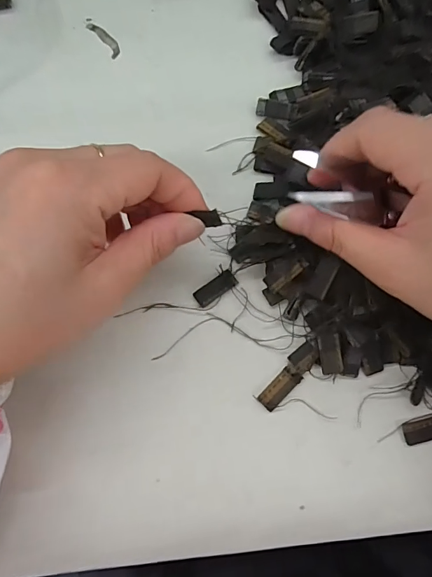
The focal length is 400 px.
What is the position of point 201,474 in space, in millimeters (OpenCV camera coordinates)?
(-7, 92, 197)

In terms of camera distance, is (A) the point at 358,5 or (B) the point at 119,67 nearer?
(A) the point at 358,5

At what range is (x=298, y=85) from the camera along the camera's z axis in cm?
23.9

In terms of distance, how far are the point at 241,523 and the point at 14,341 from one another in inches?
5.39

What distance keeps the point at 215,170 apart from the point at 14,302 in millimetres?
142

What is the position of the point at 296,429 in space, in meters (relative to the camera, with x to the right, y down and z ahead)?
(0.040, 0.070, 0.198)

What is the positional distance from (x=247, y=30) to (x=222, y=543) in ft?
0.96

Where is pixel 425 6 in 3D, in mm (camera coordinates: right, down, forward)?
(118, -159, 223)

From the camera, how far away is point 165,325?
0.21 m

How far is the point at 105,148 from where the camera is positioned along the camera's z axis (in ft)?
0.51

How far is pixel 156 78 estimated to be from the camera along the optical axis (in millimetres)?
244

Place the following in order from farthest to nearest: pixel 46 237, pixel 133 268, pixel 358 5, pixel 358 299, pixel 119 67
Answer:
pixel 119 67 > pixel 358 5 > pixel 358 299 > pixel 133 268 > pixel 46 237

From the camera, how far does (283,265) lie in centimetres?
19.9

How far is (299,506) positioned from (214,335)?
91 millimetres

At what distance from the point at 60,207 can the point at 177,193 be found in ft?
0.16

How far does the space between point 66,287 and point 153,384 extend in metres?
0.09

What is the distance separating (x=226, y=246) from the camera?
0.22 m

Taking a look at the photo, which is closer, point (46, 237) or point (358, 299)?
point (46, 237)

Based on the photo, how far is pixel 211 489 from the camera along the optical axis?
19.5cm

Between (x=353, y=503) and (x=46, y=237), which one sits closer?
(x=46, y=237)

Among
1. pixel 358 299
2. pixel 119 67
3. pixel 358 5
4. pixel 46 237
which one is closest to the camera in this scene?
pixel 46 237

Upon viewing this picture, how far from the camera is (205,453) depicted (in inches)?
7.86

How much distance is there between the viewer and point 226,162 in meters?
0.23
